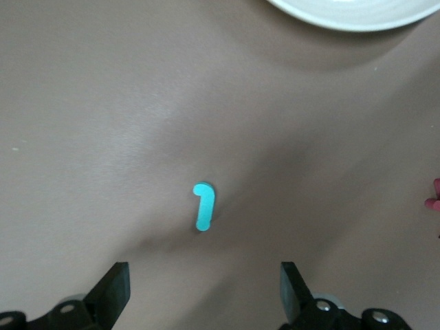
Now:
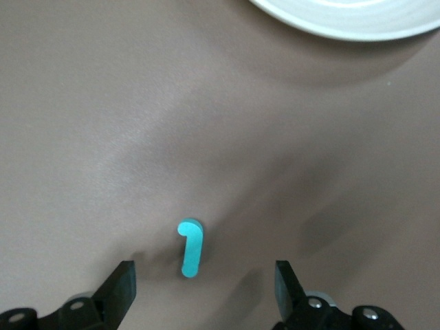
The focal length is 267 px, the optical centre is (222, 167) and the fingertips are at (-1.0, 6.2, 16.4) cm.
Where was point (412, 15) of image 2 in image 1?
[396, 9]
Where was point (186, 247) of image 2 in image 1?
[200, 205]
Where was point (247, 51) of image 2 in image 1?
[255, 38]
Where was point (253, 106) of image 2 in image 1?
[259, 86]
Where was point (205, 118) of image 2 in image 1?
[218, 96]
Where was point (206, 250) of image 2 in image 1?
[217, 210]
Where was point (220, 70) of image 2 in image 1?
[231, 54]
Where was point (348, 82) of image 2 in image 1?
[340, 67]
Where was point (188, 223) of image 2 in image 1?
[202, 184]
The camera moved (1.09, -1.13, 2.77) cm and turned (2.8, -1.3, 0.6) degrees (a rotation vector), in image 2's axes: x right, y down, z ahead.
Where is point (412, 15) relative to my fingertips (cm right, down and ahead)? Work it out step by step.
In image 1: (396, 9)
Lens distortion: small
With the camera's turn undone = (396, 9) rotated by (-2.8, 1.3, -0.6) degrees = (398, 22)
Parallax in x = 398 - 412 = -14 px
Pixels from centre = 398 - 222 = 176 px
Depth = (focal length × move right - pixels from centre × move ahead) / parallax = (267 × 1.09 - 176 × 2.77) / (-14) = (291.03 - 487.52) / (-14) = -196.49 / (-14) = 14.0 cm
Right of the camera = (x - centre x) × depth / focal length = (412 - 222) × 14.0 / 267 = 10.0 cm
Down from the camera = (y - centre y) × depth / focal length = (15 - 167) × 14.0 / 267 = -8.0 cm
From the fingertips = (right, down, depth) - fingertips = (10.0, -8.0, 14.0) - (-1.0, 6.2, 16.4) = (11.0, -14.2, -2.4) cm
Would the fingertips close on that exact spot? no
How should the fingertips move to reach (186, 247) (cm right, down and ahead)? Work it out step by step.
In image 1: (200, 205)
Lens distortion: small
With the camera's turn undone = (200, 205) rotated by (-2.8, 1.3, -0.6) degrees = (206, 219)
Parallax in y = 219 - 247 = -28 px
Pixels from centre = 219 - 167 = 52 px
Depth = (focal length × move down - pixels from centre × move ahead) / parallax = (267 × (-1.13) - 52 × 2.77) / (-28) = (-301.71 - 144.04) / (-28) = -445.75 / (-28) = 15.9 cm
Right of the camera = (x - centre x) × depth / focal length = (186 - 222) × 15.9 / 267 = -2.1 cm
Down from the camera = (y - centre y) × depth / focal length = (247 - 167) × 15.9 / 267 = 4.8 cm
From the fingertips = (right, down, depth) - fingertips = (-2.1, 4.8, 15.9) - (-1.0, 6.2, 16.4) = (-1.1, -1.4, -0.5) cm
Would the fingertips close on that exact spot? maybe
